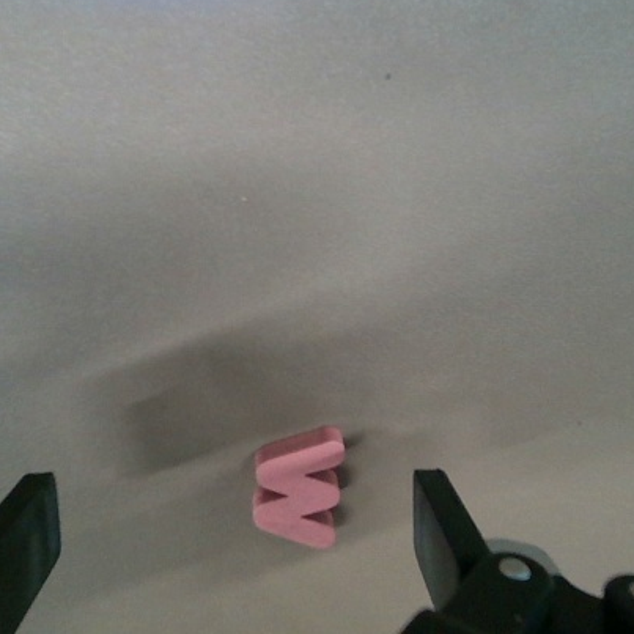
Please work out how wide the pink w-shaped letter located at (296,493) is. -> 22 mm
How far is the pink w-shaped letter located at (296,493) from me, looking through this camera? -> 169 mm
